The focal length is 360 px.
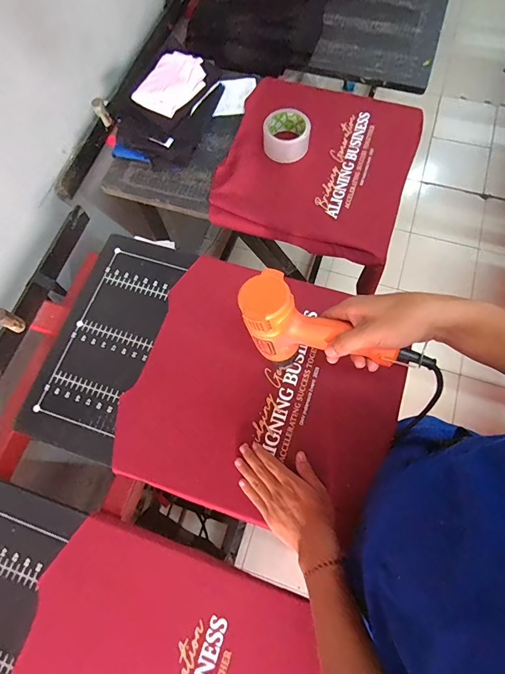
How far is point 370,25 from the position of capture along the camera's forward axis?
3.030 ft

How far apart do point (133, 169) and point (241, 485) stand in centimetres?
66.8

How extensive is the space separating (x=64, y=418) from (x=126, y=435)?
0.388ft

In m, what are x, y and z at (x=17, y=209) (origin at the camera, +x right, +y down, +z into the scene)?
(-0.481, -0.260, 0.738)

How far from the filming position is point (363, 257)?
68.2cm

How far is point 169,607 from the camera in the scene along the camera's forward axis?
505 millimetres

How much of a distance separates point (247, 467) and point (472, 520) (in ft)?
0.993

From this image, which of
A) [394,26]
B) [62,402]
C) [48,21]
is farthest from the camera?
[394,26]

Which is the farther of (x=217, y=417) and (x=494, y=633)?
(x=217, y=417)

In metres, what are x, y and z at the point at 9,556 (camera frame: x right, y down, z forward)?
(-0.364, 0.328, 0.538)

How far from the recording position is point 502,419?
1.236 metres

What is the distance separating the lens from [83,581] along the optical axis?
523mm

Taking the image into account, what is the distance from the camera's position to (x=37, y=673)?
0.493 meters

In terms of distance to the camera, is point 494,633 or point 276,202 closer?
point 494,633

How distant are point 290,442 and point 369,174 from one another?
56.5 centimetres

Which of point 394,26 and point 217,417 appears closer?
point 217,417

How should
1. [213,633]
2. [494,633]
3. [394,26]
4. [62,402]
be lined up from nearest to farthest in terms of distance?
[494,633], [213,633], [62,402], [394,26]

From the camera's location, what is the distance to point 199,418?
0.605 metres

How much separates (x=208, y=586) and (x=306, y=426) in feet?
0.873

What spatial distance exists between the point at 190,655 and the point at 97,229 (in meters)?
0.923

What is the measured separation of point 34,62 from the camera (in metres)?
0.687

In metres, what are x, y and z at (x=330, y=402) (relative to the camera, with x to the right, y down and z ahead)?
(0.129, 0.108, 0.592)

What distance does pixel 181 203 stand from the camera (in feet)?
2.434
